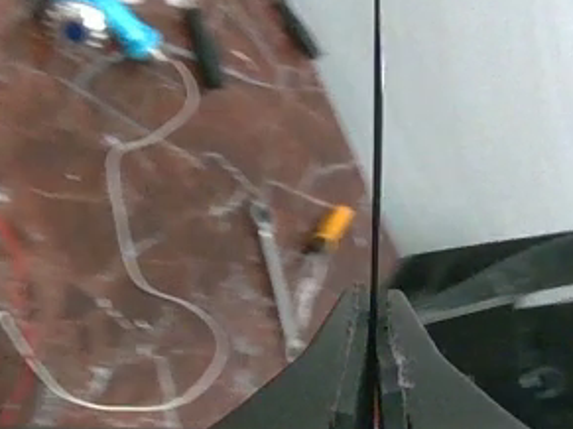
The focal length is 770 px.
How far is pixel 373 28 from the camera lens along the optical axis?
2.839ft

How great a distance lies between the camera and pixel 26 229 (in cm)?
46.3

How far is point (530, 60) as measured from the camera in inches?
31.29

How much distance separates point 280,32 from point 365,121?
0.483 feet

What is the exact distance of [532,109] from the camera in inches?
31.75

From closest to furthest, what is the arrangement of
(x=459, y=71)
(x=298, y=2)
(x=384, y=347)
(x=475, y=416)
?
(x=475, y=416)
(x=384, y=347)
(x=459, y=71)
(x=298, y=2)

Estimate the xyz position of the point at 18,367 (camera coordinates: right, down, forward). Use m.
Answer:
(-0.141, 0.081, 0.428)

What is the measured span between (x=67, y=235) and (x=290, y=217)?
253mm

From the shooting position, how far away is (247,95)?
71.0 cm

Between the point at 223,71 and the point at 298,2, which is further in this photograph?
the point at 298,2

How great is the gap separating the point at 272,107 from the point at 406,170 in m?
0.222

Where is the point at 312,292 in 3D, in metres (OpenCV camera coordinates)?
(0.024, 0.068, 0.683)

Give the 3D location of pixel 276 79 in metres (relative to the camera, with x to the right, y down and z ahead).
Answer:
(-0.008, -0.133, 0.761)

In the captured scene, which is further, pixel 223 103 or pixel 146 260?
pixel 223 103

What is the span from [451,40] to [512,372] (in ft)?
1.839

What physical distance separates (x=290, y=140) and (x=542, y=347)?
0.440m

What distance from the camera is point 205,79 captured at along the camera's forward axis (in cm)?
65.7

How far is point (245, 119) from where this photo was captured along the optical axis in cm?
69.3

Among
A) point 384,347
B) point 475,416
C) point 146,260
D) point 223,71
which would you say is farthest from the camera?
point 223,71

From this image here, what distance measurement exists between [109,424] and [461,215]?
0.527 meters

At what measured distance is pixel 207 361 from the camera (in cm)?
54.6

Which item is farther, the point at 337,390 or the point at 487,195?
the point at 487,195

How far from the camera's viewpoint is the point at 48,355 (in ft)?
1.459
